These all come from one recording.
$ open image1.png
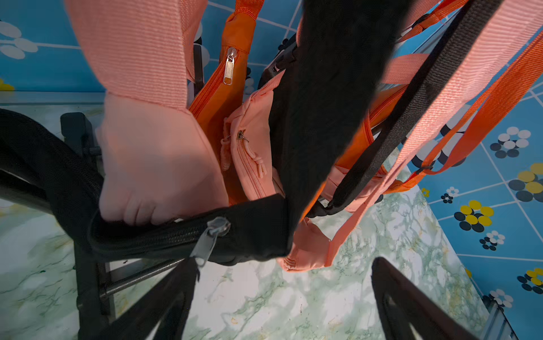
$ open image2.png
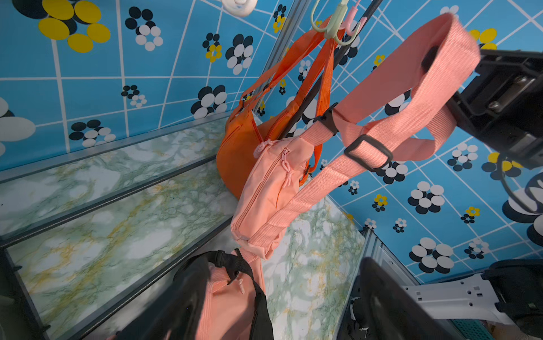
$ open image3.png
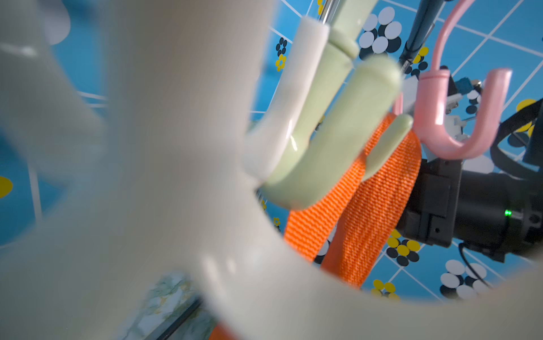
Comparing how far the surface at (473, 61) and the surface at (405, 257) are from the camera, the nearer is the surface at (473, 61).
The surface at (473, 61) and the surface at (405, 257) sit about 0.460m from each other.
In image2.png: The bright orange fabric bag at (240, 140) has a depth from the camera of 0.512m.
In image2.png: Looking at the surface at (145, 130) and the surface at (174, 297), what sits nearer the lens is the surface at (174, 297).
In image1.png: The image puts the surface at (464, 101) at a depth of 0.125m.
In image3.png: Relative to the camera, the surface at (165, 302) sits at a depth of 0.395m.
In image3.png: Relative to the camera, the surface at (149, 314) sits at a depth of 0.371m.
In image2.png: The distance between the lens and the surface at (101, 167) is 0.451m.
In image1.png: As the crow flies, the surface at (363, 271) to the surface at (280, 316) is 0.216m.
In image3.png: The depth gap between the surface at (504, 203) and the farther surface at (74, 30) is 0.056m.
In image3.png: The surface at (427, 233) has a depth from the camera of 0.143m.
